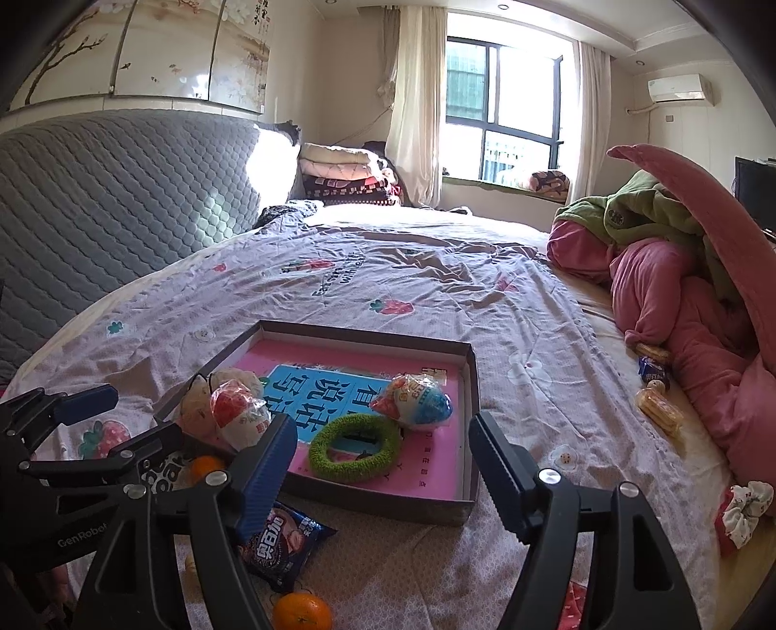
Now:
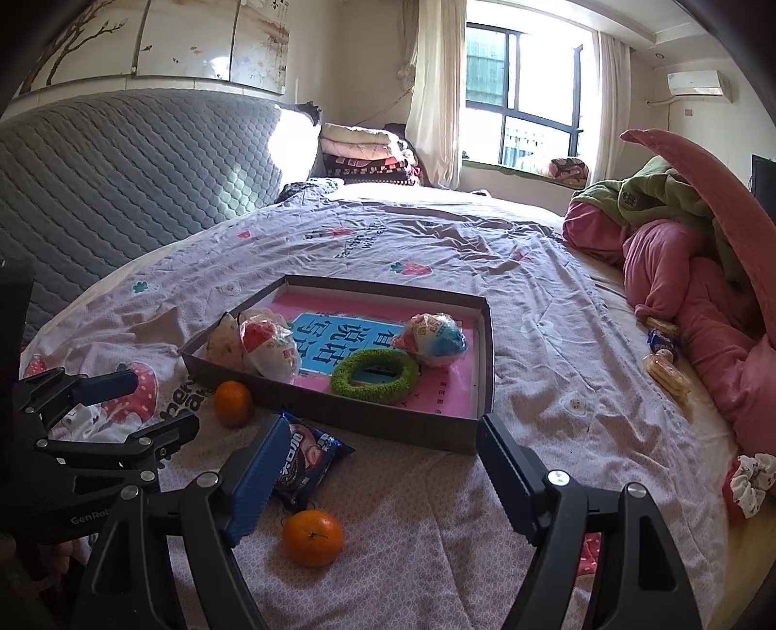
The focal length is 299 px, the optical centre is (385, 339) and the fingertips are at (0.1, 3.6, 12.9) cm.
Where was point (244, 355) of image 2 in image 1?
[217, 428]
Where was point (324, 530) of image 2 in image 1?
[312, 615]
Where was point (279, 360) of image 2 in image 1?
[253, 435]
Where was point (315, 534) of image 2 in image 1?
[303, 619]
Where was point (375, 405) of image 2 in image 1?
[355, 489]
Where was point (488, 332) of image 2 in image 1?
[473, 383]
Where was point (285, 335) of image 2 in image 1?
[258, 407]
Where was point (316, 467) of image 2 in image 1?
[299, 552]
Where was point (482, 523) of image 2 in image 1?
[469, 600]
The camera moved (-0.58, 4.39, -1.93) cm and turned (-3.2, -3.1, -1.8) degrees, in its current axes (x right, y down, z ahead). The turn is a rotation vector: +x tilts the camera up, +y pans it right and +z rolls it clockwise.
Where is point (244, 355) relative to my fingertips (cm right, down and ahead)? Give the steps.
Same point in image 1: (217, 428)
Lens distortion: too large to triangulate
Depth by eye: about 23.9 cm
Right of the camera: about -12.2 cm
Down from the camera: about 1.4 cm
From the fingertips = (right, down, depth) - fingertips = (-12.2, 1.4, 23.9) - (0.1, 3.6, 12.9) = (-12.3, -2.2, 11.0) cm
If I closed now, would that point be between the fingertips? no
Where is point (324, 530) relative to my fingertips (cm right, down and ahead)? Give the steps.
Same point in image 1: (312, 615)
Lens distortion: too large to triangulate
Depth by eye: about 14.5 cm
Right of the camera: about -3.5 cm
Down from the camera: about 11.1 cm
From the fingertips = (right, down, depth) - fingertips = (-3.5, 11.1, 14.5) - (0.1, 3.6, 12.9) = (-3.6, 7.5, 1.6) cm
If I closed now, would that point be between the fingertips? no
